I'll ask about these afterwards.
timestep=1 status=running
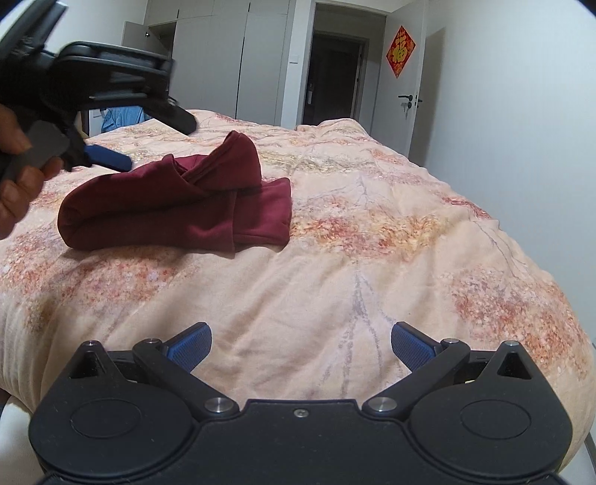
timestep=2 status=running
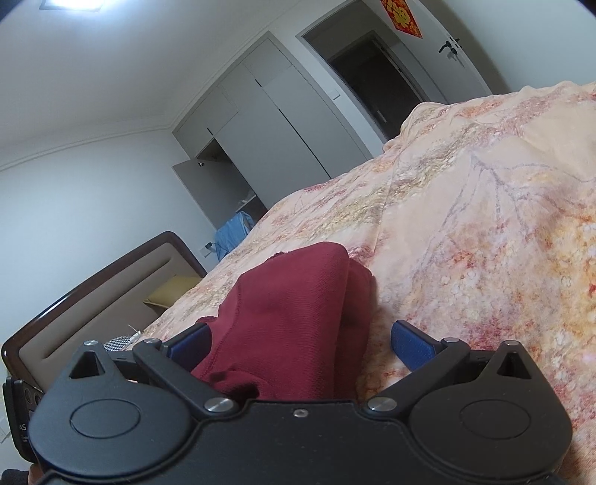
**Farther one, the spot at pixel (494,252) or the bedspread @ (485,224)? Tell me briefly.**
Looks like the bedspread @ (485,224).

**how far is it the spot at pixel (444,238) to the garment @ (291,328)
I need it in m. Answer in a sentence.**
They're about 0.124 meters apart.

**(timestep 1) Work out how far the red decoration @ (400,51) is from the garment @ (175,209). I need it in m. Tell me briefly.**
Just about 2.726 meters.

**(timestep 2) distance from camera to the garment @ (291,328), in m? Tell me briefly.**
0.127 meters or so.

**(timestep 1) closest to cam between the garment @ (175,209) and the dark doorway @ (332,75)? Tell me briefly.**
The garment, it seems.

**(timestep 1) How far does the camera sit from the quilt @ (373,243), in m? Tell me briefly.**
Roughly 0.307 meters.

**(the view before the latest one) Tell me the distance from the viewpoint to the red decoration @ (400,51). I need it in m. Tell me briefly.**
1.953 meters.

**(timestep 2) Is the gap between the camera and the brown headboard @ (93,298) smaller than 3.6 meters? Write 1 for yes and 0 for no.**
1

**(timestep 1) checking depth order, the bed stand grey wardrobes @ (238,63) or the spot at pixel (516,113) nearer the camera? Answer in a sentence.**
The closer one is the spot at pixel (516,113).

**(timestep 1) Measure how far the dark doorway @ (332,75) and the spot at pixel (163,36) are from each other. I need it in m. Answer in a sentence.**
It's about 2.603 meters.

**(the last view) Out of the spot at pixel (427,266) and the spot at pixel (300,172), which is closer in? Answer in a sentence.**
The spot at pixel (427,266) is nearer.

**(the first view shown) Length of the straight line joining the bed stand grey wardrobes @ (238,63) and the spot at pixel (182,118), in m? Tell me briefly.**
Looks like 2.989 meters.

